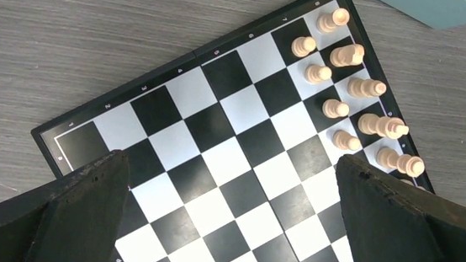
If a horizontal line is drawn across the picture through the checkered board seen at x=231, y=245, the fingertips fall above it.
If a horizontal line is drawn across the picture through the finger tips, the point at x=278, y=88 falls above it.
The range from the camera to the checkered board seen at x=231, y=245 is 31 centimeters.
